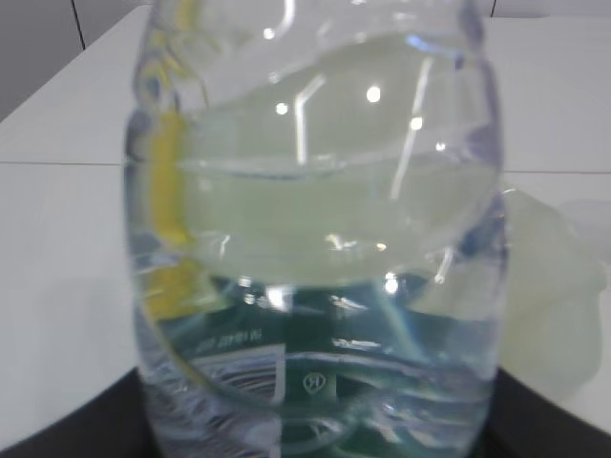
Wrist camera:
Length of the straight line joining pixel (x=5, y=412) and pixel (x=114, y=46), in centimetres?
60.0 centimetres

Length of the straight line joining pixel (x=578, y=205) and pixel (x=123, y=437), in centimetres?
41.2 centimetres

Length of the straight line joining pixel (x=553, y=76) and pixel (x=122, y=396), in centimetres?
69.6 centimetres

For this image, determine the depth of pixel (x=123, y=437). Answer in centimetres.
6.6 centimetres

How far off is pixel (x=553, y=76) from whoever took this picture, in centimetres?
63.4 centimetres

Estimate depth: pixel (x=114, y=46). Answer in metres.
0.703 metres

